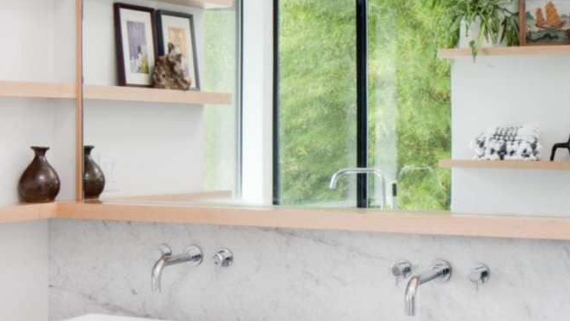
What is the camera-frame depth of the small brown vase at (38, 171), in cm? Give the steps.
Edges: (38, 145), (38, 204)
True span across the view ~ 16.5 cm
Span in pixels = 204 - 145 = 59 px
Focal length ~ 1250 px
Distance from the camera = focal length * true span / span in pixels = 1250 * 16.5 / 59 = 349.6 cm
